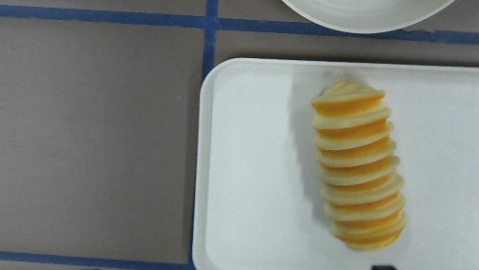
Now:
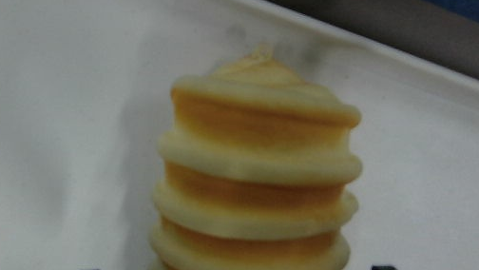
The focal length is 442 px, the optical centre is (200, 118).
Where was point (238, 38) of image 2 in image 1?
[328, 76]
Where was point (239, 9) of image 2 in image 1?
[326, 65]
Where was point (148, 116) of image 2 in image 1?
[299, 116]
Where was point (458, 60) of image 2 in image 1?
[418, 58]
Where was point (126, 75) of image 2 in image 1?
[287, 103]
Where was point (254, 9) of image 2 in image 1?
[332, 65]
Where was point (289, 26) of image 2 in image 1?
[347, 66]
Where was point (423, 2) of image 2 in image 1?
[397, 41]
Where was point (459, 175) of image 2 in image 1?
[434, 102]
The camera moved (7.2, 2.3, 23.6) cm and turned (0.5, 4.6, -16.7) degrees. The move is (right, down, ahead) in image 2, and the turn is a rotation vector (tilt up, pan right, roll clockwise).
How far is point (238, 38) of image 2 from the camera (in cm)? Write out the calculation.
In image 1: (328, 76)
Lens distortion: small
Corrected for the turn = (328, 76) rotated by (-0.5, -4.6, 16.7) degrees = (297, 113)
Parallax in y = 113 - 38 = 75 px
Pixels from centre = 113 - 118 = -5 px
Depth = (focal length × move down - pixels from centre × move ahead) / parallax = (442 × 2.3 - (-5) × 23.6) / 75 = (1016.6 - (-118)) / 75 = 1134.6 / 75 = 15.1 cm
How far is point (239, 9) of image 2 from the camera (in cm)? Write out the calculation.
In image 1: (326, 65)
Lens distortion: small
Corrected for the turn = (326, 65) rotated by (-0.5, -4.6, 16.7) degrees = (298, 102)
Parallax in y = 102 - 9 = 93 px
Pixels from centre = 102 - 118 = -16 px
Depth = (focal length × move down - pixels from centre × move ahead) / parallax = (442 × 2.3 - (-16) × 23.6) / 93 = (1016.6 - (-377.6)) / 93 = 1394.2 / 93 = 15.0 cm
